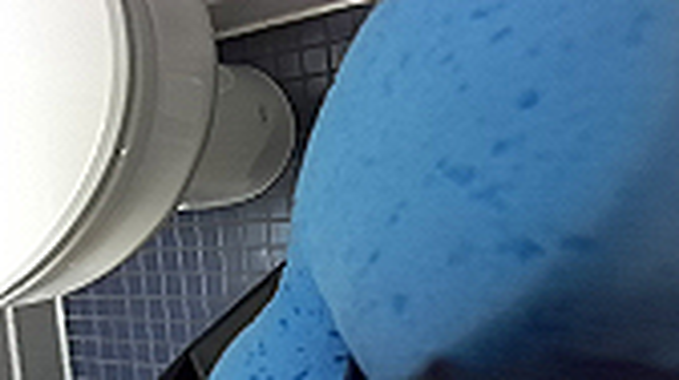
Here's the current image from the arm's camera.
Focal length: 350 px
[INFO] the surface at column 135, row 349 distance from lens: 81 centimetres.
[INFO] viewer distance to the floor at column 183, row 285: 77 centimetres.
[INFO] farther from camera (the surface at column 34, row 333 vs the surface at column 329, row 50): The surface at column 34, row 333.
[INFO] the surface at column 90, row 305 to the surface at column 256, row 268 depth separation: 13 centimetres.
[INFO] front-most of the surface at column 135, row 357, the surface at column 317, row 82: The surface at column 317, row 82.
